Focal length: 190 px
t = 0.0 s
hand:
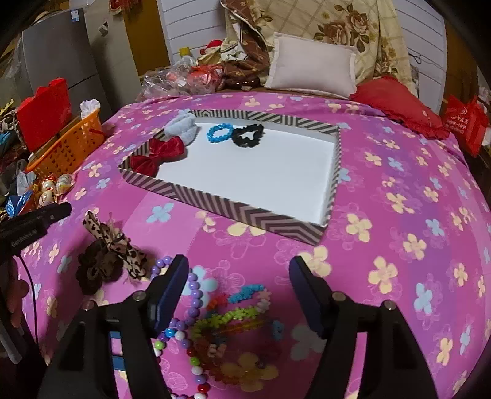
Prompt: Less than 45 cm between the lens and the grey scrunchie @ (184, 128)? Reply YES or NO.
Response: YES

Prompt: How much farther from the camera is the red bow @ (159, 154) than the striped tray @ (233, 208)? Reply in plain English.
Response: My estimate is 11.3 cm.

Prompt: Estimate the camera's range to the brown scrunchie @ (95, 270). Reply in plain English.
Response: Estimated at 16.3 cm.

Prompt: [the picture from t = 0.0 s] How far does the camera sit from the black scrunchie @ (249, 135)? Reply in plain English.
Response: That's 33.8 cm.

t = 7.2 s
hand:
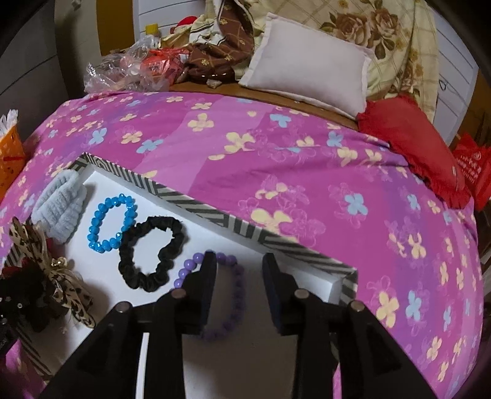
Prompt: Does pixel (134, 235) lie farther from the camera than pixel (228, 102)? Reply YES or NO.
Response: NO

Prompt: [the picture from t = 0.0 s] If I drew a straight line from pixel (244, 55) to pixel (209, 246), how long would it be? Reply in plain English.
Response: Best guess: 91.6 cm.

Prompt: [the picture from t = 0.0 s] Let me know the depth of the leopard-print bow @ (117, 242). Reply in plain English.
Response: Looks like 16.0 cm.

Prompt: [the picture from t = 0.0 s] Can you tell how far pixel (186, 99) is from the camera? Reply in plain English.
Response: Close to 62.0 cm.

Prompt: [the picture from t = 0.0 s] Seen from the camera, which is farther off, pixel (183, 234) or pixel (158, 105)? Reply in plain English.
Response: That's pixel (158, 105).

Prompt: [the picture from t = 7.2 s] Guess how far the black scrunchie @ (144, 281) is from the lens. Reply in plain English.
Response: Estimated at 13.2 cm.

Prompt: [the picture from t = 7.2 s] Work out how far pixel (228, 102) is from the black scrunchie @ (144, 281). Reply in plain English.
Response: Roughly 34.9 cm.

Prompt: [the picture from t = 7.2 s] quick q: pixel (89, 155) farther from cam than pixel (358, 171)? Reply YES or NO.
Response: NO

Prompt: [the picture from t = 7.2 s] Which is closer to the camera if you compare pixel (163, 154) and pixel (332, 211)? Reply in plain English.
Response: Pixel (332, 211), by the look of it.

